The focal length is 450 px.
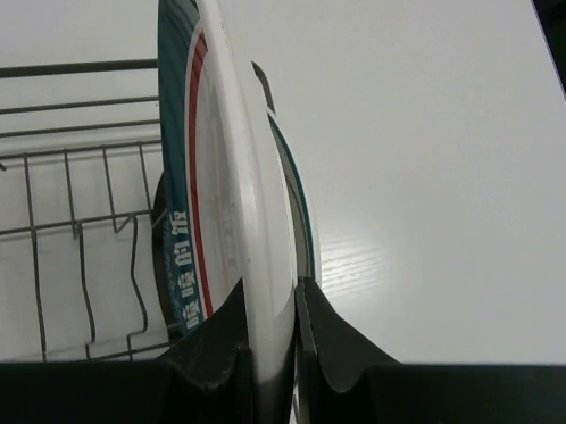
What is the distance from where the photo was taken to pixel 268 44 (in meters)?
0.461

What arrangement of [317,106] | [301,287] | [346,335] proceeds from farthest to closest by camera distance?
[317,106]
[301,287]
[346,335]

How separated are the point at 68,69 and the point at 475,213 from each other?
395mm

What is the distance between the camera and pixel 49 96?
39.9cm

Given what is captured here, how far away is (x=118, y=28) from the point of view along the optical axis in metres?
0.430

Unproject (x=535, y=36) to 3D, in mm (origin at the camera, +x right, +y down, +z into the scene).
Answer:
(312, -216, 551)

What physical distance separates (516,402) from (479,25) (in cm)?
59.6

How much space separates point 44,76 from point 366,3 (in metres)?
0.342

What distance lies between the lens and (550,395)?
32 millimetres

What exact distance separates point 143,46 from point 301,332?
0.407m

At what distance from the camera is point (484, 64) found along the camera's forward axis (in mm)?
520

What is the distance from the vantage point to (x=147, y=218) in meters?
0.389

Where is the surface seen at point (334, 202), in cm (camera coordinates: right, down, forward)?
(5.0, -0.9, 43.3)

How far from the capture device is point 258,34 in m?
0.462

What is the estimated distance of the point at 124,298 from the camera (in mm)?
369

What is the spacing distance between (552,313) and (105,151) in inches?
18.52

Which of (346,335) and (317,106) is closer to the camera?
(346,335)

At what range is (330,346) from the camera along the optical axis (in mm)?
86

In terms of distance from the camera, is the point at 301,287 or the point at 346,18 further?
the point at 346,18

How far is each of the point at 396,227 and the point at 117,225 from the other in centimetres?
26.0

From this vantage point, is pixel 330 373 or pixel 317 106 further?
pixel 317 106

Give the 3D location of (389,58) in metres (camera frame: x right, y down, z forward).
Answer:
(0.116, -0.168, 0.491)

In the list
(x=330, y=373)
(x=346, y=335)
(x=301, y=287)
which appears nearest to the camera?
(x=330, y=373)
